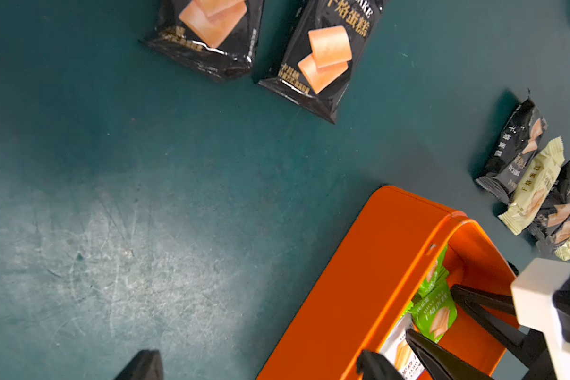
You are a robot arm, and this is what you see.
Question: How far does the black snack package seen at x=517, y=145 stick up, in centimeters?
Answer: approximately 1.6 centimetres

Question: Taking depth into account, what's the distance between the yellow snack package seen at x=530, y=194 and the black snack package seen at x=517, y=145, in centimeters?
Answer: approximately 7.0 centimetres

